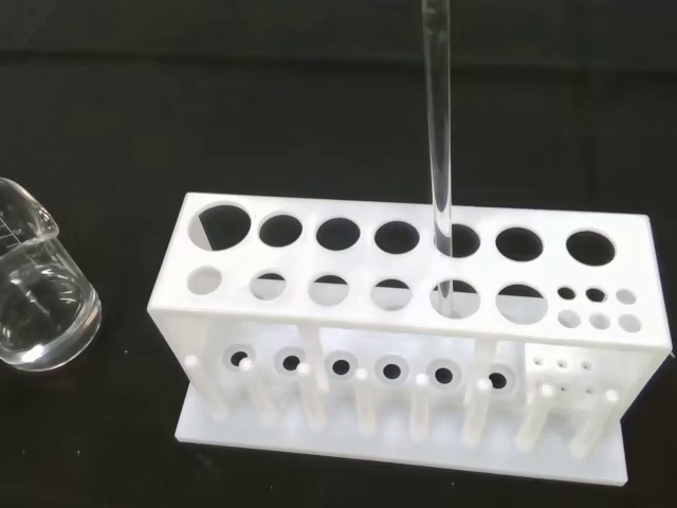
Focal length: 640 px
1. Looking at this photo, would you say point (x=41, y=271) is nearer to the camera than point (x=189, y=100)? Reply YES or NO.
YES
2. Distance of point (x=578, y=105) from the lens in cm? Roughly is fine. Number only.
47
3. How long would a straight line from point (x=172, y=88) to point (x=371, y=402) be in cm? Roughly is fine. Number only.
32
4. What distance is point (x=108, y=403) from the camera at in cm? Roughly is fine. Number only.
36
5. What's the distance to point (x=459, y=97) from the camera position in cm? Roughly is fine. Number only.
49
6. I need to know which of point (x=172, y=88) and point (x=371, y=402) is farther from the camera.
point (x=172, y=88)
